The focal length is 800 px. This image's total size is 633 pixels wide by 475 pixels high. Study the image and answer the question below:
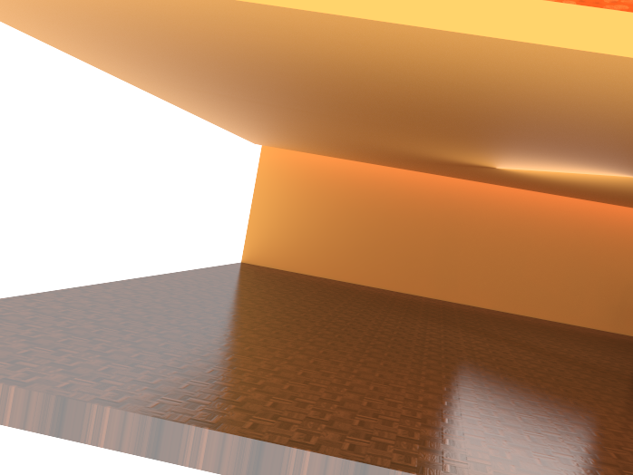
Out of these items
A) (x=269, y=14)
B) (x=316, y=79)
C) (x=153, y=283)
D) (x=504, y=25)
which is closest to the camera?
(x=504, y=25)

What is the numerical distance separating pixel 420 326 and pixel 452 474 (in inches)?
184

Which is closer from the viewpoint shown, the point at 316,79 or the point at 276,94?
the point at 316,79

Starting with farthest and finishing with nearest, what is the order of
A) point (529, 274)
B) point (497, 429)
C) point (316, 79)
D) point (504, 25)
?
point (529, 274) → point (316, 79) → point (497, 429) → point (504, 25)

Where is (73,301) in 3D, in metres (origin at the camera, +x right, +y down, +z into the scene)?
(-1.73, 0.45, 5.76)

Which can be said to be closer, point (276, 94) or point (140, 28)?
point (140, 28)

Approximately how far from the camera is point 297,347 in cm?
548

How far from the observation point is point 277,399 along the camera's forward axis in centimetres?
394

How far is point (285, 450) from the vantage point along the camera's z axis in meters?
3.20

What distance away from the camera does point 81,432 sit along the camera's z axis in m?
3.33

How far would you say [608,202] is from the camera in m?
10.4

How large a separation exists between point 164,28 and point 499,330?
5.85 meters

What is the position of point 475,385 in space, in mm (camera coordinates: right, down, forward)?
(1036, 964, 5226)

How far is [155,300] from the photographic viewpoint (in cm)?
651

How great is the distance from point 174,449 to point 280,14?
1.83 meters

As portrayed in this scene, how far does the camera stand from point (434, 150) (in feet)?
25.2

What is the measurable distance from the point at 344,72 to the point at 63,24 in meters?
1.59

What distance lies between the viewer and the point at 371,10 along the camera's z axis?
3.14m

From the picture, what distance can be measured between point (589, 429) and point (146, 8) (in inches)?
128

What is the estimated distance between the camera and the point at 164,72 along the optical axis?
18.8 feet

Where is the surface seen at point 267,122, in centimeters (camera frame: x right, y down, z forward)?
(-49, -114, 799)

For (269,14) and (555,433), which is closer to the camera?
(269,14)

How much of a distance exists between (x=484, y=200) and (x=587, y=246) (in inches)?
60.6
